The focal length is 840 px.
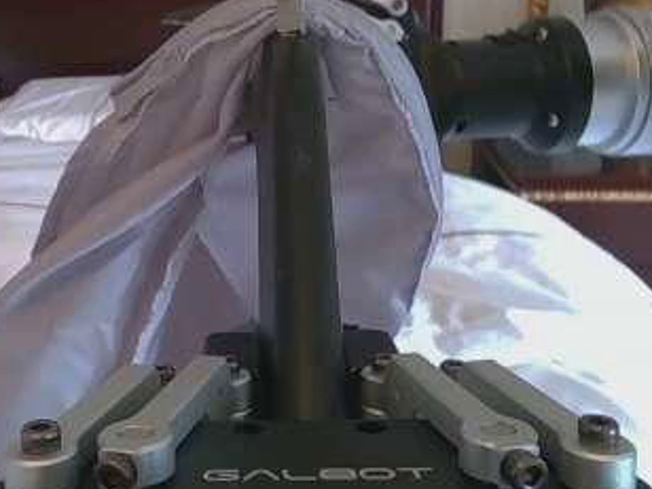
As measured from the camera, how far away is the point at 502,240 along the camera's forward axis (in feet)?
2.894

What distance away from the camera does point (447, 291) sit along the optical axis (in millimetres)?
804

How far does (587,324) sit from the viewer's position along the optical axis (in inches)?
29.81

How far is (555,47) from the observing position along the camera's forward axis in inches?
15.78

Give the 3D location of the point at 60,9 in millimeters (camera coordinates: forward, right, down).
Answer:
(1693, -565, -499)

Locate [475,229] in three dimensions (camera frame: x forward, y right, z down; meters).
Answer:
(0.911, 0.157, -0.018)

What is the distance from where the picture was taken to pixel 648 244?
1.381 meters

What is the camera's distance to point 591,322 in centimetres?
75.9

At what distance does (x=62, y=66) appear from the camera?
1742 millimetres

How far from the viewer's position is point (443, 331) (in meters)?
0.755

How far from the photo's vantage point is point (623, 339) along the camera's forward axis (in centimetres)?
76.4

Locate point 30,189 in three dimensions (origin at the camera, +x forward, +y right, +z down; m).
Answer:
(0.948, -0.346, -0.064)
